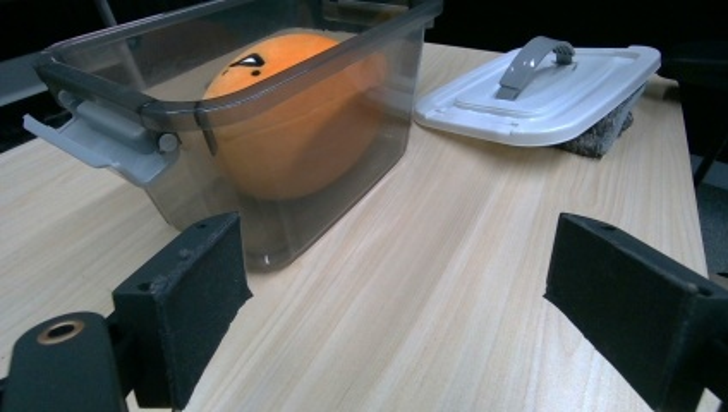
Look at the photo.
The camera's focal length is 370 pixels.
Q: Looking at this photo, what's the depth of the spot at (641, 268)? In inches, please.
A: About 2.6in.
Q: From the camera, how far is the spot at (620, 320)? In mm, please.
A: That's 71mm.
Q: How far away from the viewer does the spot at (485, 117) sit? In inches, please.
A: The camera is 13.6in from the spot at (485, 117).
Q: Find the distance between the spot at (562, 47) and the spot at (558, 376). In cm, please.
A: About 35.0cm, straight-line.
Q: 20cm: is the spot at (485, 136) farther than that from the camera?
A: Yes
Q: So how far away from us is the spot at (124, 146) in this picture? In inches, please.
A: Depth: 7.0in.
